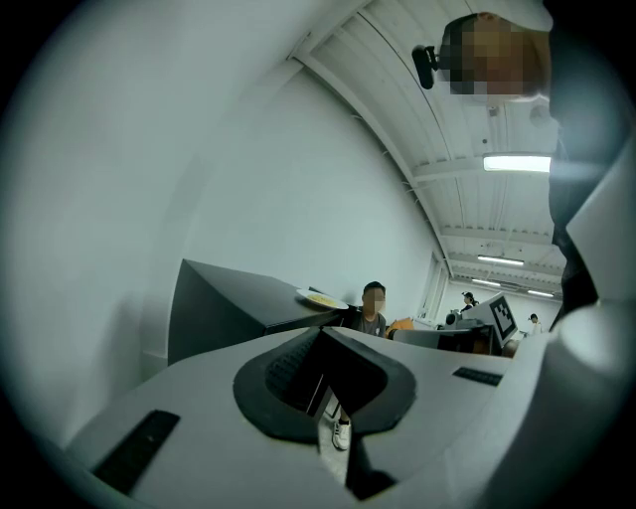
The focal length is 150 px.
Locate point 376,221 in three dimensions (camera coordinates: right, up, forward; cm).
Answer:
(62.1, 35.8, 154.6)

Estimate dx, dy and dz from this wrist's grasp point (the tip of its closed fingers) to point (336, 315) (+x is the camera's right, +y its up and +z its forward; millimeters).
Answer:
(44, -126, 308)

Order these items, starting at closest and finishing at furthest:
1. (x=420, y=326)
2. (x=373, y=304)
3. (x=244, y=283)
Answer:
(x=244, y=283)
(x=373, y=304)
(x=420, y=326)

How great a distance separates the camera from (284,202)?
0.924 metres

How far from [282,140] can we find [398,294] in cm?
236.8

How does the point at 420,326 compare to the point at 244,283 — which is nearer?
the point at 244,283

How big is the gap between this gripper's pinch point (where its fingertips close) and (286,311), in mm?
160

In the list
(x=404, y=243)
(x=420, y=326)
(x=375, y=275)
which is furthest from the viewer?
(x=420, y=326)

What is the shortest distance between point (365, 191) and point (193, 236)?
1.440m

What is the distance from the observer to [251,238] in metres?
0.824

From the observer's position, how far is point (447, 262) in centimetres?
369.3

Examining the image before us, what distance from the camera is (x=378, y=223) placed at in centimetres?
157.0

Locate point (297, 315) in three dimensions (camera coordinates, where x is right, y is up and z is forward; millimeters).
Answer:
(-36, -106, 245)

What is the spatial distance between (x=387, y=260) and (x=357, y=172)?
3.571 ft

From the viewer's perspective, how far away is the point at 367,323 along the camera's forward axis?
1.208 m

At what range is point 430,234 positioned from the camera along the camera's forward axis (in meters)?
2.774

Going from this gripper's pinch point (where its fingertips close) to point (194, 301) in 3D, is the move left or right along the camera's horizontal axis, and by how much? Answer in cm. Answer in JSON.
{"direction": "left", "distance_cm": 26.6}

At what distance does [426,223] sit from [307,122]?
9.159 ft

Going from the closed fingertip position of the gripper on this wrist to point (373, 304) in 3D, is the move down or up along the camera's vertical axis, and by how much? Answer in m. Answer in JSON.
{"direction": "down", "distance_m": 0.381}

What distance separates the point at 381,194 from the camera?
61.93 inches

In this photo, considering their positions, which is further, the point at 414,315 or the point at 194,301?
the point at 414,315

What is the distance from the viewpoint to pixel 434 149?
1.370 metres

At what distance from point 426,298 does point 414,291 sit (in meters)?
1.508

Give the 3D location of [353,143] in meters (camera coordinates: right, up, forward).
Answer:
(0.337, 1.078, 1.251)

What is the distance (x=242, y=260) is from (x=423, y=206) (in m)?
2.759

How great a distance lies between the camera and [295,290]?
19.41 inches

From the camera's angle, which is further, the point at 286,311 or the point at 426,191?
the point at 426,191
